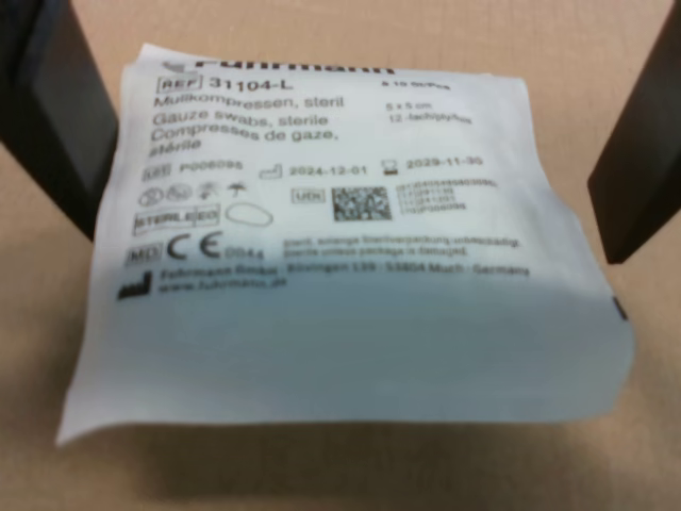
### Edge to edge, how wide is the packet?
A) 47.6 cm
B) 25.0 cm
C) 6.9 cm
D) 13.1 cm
C) 6.9 cm

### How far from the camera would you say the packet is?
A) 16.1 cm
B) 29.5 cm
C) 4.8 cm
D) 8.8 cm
D) 8.8 cm

